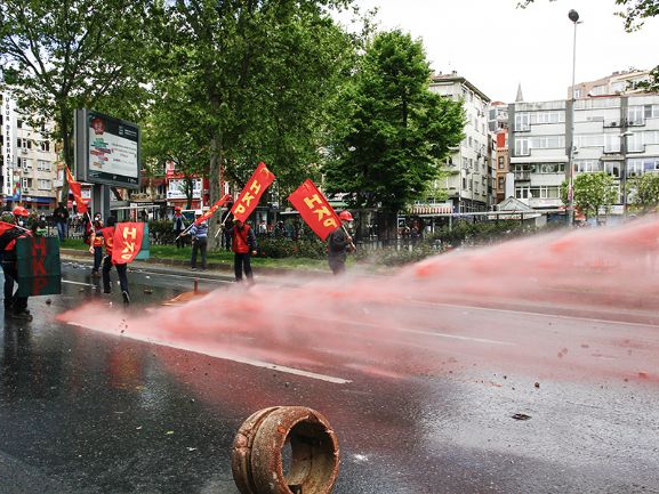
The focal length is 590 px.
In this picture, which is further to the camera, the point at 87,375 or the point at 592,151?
the point at 592,151

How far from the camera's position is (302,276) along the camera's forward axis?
18.4 metres

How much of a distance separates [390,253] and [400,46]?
21.7 m

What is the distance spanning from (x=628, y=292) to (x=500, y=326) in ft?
13.1

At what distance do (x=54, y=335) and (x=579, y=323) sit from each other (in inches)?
328

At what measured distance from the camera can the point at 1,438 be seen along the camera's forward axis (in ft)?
14.1

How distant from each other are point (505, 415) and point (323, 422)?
2187 mm

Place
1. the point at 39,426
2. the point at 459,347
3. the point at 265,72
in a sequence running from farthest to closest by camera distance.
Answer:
the point at 265,72 > the point at 459,347 > the point at 39,426

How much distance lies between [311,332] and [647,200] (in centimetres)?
5548

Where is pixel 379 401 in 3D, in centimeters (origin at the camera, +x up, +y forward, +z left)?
(-137, 525, -45)

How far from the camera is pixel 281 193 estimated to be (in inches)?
1718

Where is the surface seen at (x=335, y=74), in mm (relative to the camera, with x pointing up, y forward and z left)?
(6759, 23158, -223)

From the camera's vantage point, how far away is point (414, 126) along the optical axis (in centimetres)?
3754

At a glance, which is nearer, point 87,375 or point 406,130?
point 87,375

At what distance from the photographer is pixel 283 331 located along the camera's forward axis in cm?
857

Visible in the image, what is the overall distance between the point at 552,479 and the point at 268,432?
6.06ft

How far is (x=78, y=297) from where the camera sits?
39.6 feet

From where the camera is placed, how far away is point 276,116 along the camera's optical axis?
919 inches

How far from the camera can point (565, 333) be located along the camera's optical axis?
8993 mm

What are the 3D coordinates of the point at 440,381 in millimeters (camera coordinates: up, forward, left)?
(-1353, 5937, -1112)

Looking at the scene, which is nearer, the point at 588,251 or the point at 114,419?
the point at 114,419

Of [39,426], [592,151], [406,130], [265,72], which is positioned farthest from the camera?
[592,151]

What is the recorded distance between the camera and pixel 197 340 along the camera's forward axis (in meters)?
7.80
